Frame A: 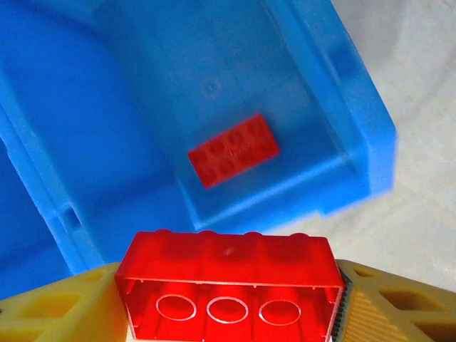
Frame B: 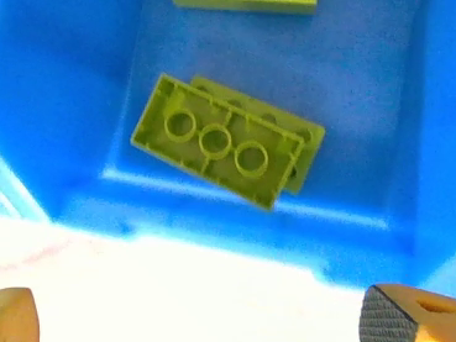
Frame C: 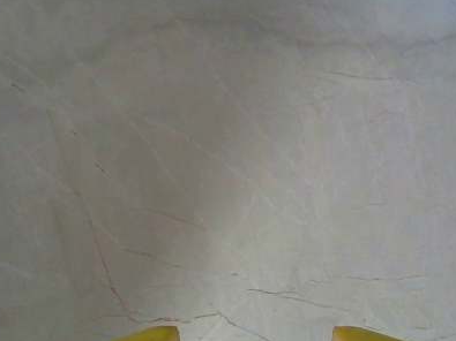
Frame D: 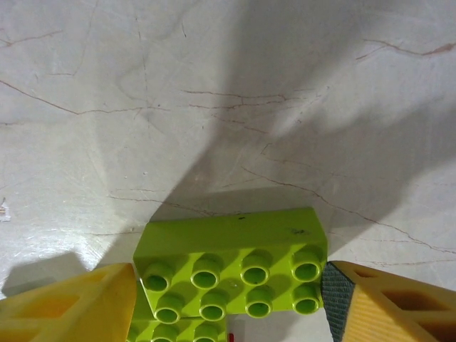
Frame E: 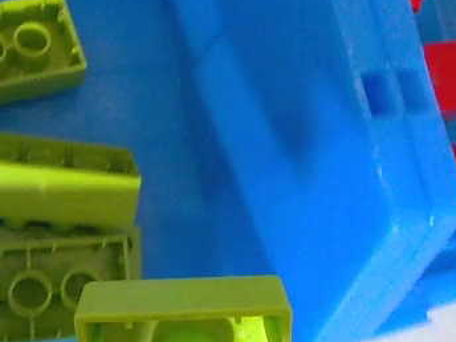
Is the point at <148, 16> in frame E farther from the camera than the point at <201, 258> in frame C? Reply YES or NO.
YES
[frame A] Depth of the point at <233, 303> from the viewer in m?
0.081
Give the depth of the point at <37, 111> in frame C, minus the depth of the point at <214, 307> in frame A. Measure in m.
0.085
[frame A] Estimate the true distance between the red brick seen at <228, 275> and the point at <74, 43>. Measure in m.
0.213
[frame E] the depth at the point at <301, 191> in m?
0.151
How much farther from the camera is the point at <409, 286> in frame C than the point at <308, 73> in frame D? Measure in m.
0.125
